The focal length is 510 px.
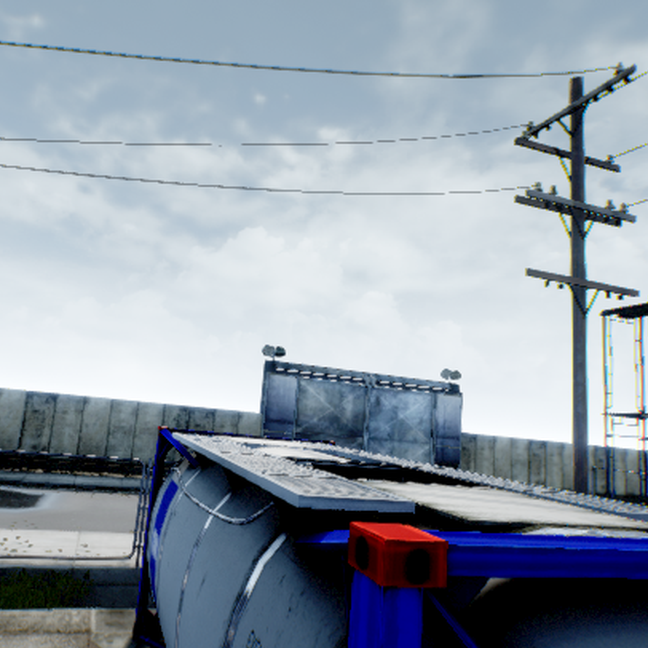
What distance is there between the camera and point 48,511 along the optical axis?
1468 cm

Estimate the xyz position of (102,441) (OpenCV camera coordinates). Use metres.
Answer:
(-10.20, 5.45, 22.12)

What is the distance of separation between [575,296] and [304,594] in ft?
26.7

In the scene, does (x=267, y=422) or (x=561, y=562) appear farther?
(x=267, y=422)

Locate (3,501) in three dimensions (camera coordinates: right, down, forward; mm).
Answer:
(-10388, 5820, 15179)

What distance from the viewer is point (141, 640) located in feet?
22.7

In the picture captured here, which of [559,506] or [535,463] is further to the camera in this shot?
[535,463]

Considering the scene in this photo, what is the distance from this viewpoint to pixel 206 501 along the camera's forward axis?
194 inches

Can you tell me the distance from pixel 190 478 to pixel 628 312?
22.0m

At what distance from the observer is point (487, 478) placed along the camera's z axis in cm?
497

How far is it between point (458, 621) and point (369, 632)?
0.97ft

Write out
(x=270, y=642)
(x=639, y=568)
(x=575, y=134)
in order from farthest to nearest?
(x=575, y=134) → (x=270, y=642) → (x=639, y=568)

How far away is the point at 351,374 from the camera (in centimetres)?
2803

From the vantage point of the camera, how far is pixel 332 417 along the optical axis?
88.1 feet

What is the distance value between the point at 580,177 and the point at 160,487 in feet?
29.2

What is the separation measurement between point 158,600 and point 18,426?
754 inches

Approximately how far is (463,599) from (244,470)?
1977 mm

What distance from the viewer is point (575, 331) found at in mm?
9299

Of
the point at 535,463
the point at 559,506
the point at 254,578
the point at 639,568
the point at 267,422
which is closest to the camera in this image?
the point at 639,568

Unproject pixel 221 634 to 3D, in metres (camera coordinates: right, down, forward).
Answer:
(-0.68, 2.00, 3.18)

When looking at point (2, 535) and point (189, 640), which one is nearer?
point (189, 640)

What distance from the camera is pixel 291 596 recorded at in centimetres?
268

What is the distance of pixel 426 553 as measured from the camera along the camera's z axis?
159 centimetres
